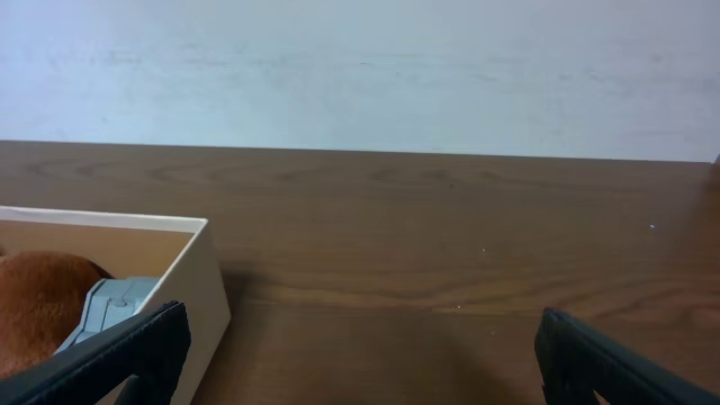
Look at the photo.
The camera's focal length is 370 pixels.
I need the distance between the fingertips and the brown plush. Answer in m. Number only.
Answer: 0.246
